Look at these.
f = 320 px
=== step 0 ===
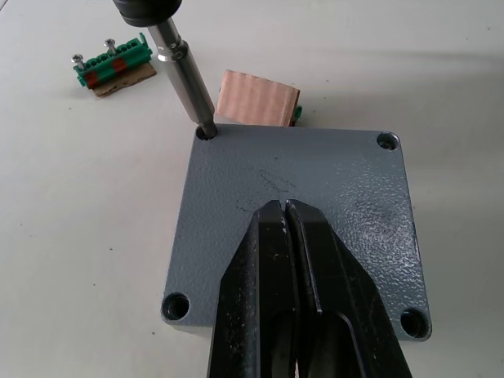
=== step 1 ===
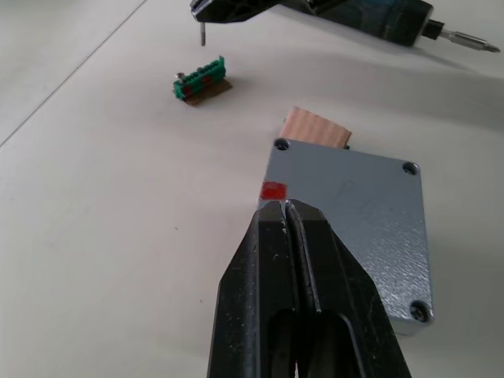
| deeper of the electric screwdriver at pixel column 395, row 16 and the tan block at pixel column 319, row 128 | The electric screwdriver |
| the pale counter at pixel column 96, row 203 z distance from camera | 20.5 cm |
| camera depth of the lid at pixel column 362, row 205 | 14.6 cm |
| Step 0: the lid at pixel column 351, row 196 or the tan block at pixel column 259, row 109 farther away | The tan block |
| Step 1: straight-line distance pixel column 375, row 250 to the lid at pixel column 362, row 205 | 2.2 cm |
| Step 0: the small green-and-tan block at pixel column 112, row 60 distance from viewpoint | 20.1 cm |
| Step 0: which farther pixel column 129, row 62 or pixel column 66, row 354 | Pixel column 129, row 62 |
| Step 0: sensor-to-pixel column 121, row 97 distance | 20.5 cm |
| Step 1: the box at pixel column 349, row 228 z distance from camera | 13.9 cm |
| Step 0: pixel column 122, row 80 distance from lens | 20.9 cm |
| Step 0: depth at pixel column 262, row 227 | 8.4 cm |
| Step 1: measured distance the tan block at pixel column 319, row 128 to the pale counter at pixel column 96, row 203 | 15.2 cm |
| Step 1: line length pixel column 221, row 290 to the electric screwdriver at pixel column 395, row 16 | 31.4 cm |
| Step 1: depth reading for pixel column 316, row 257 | 6.5 cm |
